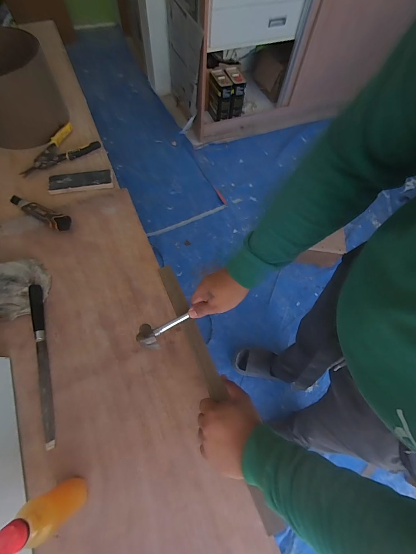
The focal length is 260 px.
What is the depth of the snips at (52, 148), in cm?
79.7
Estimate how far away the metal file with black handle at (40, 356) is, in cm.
53.7
